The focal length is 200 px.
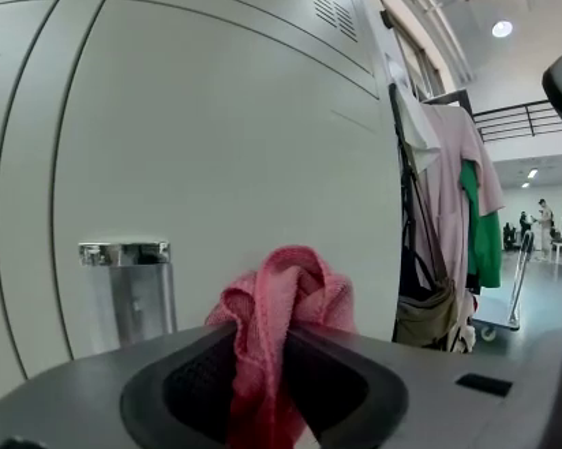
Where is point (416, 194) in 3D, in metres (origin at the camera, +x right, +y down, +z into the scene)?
(0.519, -0.112, 0.724)

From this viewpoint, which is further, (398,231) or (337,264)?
(398,231)

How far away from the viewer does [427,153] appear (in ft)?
2.378

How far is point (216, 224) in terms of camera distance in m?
0.105

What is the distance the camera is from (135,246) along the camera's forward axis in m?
0.082

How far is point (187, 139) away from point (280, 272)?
0.277 ft

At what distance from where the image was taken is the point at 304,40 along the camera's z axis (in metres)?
0.144

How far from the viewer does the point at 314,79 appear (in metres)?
0.148

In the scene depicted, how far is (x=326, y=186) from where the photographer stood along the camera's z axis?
15.3 cm

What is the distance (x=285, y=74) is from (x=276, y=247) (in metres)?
0.124

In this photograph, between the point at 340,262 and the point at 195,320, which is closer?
the point at 195,320

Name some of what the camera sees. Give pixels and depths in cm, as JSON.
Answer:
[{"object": "door", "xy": [227, 138], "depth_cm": 10.8}, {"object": "cloth", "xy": [280, 307], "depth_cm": 9.4}]

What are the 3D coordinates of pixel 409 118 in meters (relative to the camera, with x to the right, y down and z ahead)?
(0.511, -0.409, 0.698)

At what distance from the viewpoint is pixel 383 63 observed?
1198mm

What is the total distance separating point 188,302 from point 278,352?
52 millimetres

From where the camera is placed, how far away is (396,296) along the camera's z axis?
22.8cm

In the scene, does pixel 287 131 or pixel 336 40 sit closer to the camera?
pixel 287 131

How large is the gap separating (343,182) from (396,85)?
896 mm
